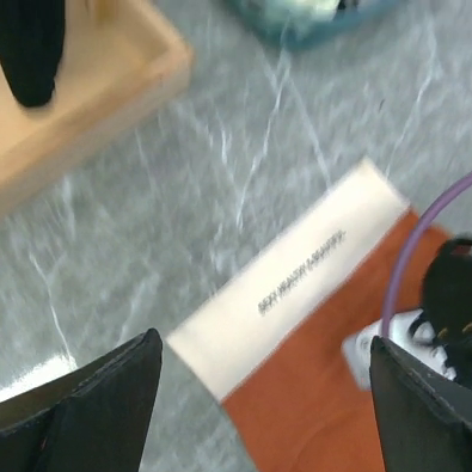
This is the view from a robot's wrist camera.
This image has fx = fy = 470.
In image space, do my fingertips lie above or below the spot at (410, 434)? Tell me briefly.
The fingertips appear above the spot at (410, 434) in the image.
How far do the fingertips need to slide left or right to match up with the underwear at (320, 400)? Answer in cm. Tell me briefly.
Should be 4.1 centimeters right.
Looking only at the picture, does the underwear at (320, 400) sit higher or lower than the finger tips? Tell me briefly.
The underwear at (320, 400) is lower in the picture.
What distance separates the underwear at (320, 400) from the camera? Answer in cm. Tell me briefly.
Maybe 44.5 centimeters.
